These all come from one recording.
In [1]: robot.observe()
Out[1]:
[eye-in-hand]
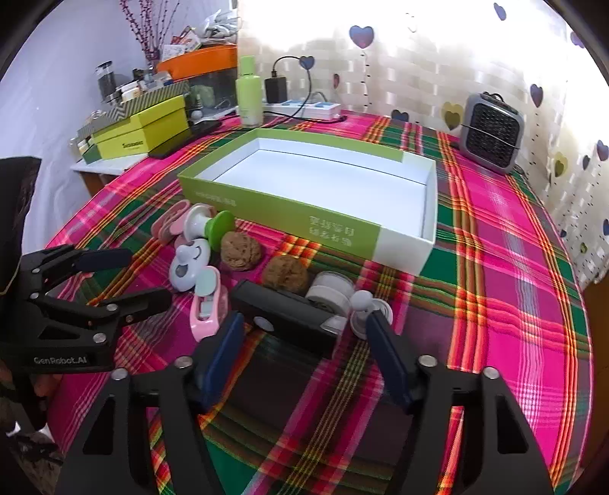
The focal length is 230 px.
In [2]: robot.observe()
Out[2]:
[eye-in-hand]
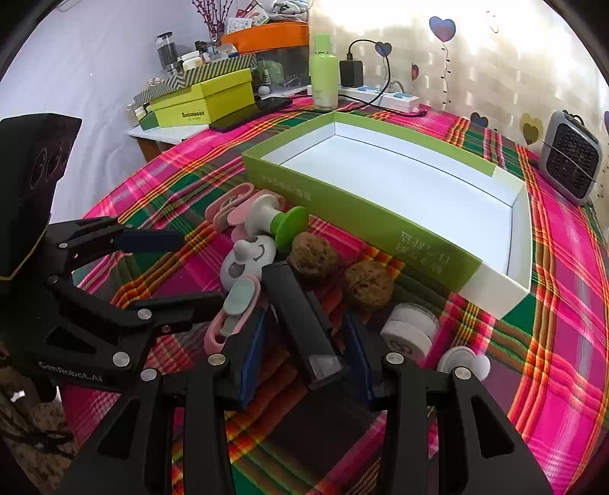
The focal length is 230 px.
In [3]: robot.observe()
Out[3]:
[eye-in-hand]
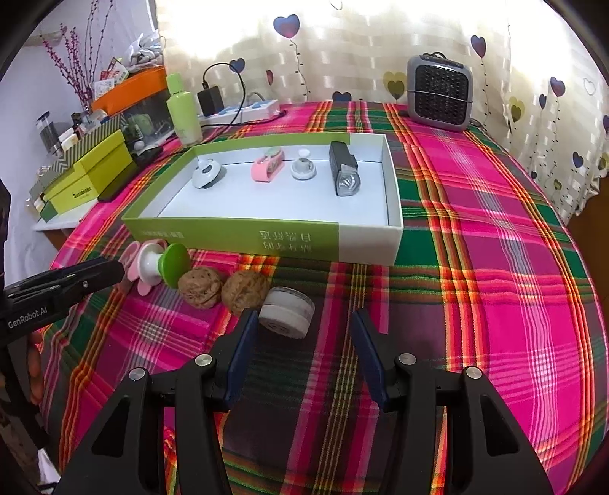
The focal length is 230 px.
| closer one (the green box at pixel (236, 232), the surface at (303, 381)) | The surface at (303, 381) |
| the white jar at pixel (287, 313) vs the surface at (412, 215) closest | The white jar at pixel (287, 313) |
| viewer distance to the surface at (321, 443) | 8.6 cm |
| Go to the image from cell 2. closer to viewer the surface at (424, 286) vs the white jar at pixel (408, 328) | The white jar at pixel (408, 328) |
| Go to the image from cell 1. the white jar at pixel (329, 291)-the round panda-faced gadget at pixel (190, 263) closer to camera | The white jar |
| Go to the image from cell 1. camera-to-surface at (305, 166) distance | 27.0 cm |
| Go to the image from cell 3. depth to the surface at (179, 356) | 12.3 cm |
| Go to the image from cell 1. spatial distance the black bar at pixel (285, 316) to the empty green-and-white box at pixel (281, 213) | 8.8 cm |
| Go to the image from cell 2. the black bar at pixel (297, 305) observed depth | 10.7 cm |
